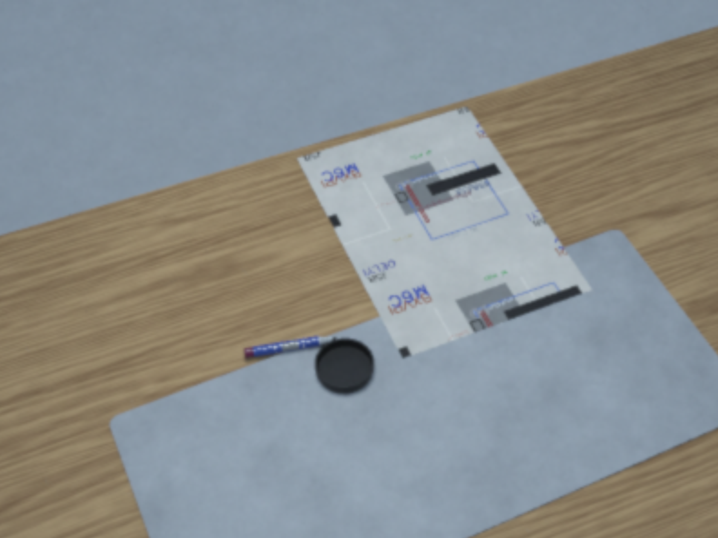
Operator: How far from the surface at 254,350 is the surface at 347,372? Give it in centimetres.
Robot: 9.2
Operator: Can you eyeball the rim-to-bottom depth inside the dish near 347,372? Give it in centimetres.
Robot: 1.1
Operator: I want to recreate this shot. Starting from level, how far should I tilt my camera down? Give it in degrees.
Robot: 51
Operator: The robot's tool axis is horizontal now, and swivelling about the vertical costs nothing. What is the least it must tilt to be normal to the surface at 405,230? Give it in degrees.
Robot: 90
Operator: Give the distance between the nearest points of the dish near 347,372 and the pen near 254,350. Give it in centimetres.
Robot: 0.6
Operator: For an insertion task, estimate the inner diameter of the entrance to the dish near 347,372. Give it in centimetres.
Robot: 5.3
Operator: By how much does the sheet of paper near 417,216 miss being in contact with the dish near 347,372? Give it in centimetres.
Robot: 2.9
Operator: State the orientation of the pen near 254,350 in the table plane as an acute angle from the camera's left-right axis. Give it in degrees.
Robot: 10
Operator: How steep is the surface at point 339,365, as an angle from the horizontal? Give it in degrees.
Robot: 0
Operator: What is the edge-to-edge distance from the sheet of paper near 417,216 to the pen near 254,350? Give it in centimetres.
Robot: 5.1
